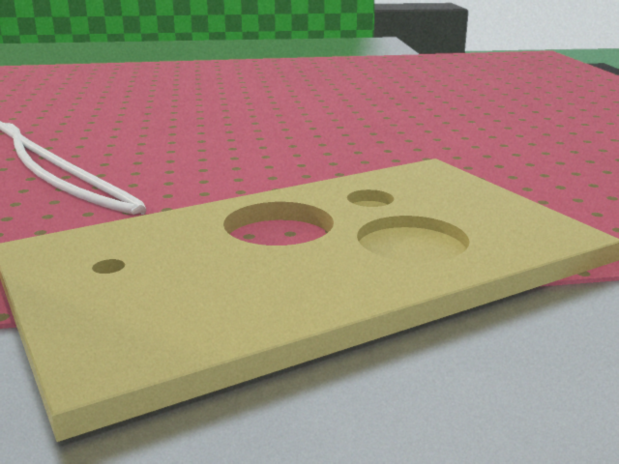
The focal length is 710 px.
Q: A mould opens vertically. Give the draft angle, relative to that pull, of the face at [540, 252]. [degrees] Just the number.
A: 90
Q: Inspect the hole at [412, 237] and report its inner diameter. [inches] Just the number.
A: 1.7
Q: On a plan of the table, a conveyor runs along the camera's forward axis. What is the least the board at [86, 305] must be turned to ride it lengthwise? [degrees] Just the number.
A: 61
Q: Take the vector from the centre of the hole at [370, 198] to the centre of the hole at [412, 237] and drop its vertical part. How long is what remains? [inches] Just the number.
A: 1.7
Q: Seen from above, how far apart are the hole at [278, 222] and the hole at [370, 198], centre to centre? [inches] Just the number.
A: 1.8
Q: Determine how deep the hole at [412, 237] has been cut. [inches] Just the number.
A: 0.2
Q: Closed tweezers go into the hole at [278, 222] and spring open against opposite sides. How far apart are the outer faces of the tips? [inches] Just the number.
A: 1.7
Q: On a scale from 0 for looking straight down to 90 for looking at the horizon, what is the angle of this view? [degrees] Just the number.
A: 66
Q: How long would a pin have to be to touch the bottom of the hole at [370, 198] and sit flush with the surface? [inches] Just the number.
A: 0.2
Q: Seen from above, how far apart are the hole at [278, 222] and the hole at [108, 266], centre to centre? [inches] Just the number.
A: 2.7
